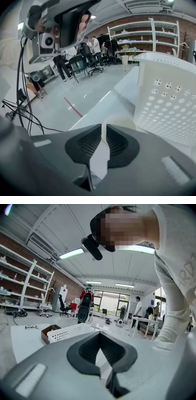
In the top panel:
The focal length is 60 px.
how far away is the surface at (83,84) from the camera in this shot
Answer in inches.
Roughly 65.8 in.
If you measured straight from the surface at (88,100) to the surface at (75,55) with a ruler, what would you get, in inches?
Estimated: 101.7 in.
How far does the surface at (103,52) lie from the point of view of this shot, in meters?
Its depth is about 2.560 m.
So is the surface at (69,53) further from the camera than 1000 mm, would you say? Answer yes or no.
Yes
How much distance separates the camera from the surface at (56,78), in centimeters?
Roughly 385.3 cm from the viewpoint.
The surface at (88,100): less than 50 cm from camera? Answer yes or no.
No
